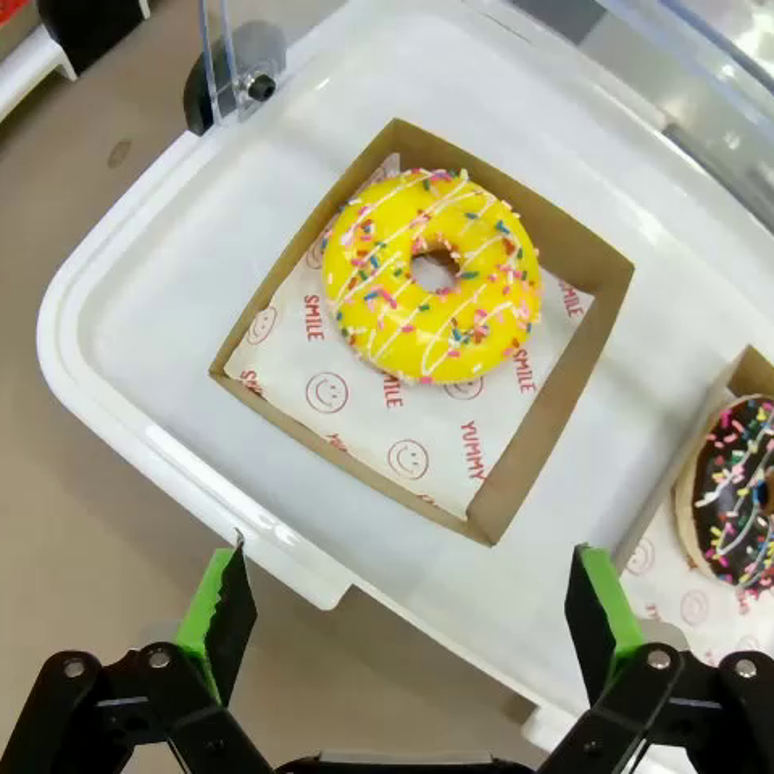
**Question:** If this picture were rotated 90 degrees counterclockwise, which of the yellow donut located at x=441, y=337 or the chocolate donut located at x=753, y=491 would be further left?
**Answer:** the yellow donut

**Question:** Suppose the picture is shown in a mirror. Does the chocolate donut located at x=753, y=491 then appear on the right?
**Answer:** no

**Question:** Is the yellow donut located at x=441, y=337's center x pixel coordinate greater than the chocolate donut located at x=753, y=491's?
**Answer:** no

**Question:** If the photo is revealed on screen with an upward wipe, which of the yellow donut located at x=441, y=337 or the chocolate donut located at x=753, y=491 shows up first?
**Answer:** the chocolate donut

